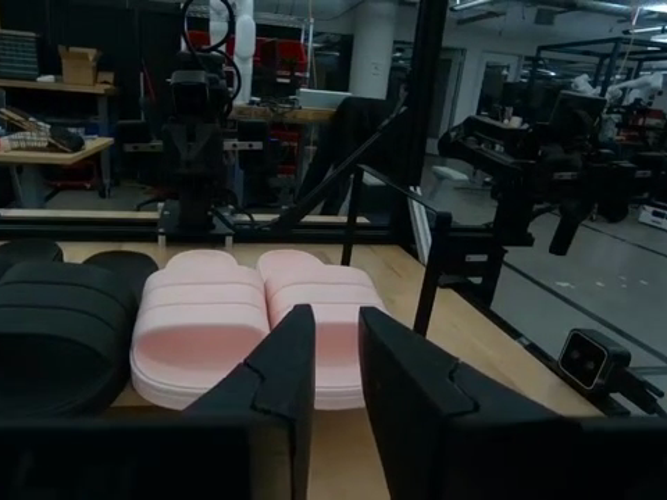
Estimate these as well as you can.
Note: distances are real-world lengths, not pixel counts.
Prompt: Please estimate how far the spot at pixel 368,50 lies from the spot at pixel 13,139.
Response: 359.5 cm.

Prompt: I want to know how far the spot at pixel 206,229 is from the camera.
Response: 73.6 cm.

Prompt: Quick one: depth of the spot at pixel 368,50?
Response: 454.7 cm.

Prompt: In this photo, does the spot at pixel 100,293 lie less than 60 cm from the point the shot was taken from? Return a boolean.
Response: True

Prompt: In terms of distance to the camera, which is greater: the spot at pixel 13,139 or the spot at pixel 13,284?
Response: The spot at pixel 13,139.

